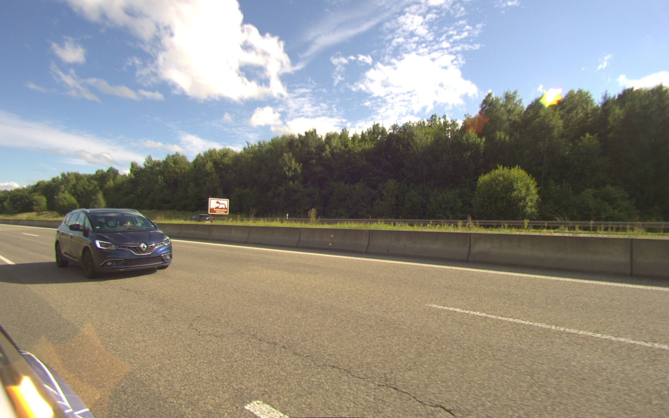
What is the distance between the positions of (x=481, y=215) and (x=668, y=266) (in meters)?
31.3

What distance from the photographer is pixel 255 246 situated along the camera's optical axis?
1575cm

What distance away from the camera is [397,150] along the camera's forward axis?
57675 millimetres

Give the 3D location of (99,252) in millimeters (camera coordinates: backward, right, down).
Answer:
(-9839, -6499, 1214)

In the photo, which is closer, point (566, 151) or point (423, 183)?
point (566, 151)

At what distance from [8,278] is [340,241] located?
9.38 metres

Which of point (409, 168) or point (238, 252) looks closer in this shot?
point (238, 252)

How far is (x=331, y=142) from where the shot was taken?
68539 mm

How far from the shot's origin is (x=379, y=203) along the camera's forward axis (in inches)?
1981

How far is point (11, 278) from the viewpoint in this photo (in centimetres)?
837

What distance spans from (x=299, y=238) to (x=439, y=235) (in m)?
6.09

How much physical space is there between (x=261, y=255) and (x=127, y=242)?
4162 millimetres

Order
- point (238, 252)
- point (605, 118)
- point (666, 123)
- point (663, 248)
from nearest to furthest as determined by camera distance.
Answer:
point (663, 248) < point (238, 252) < point (666, 123) < point (605, 118)

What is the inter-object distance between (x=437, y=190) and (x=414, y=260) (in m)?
40.1

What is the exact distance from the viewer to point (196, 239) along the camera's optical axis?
1974 cm

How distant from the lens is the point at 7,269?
32.6 ft

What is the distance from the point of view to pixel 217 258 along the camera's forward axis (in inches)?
450

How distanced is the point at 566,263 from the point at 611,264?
2.73 feet

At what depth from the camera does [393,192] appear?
5084 centimetres

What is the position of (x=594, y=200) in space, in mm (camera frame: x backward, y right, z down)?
(-35084, 26774, -753)

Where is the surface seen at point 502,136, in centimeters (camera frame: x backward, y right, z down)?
(-4608, 2291, -919)

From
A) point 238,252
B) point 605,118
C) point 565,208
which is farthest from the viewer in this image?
point 605,118

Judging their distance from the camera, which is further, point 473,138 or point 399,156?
point 399,156
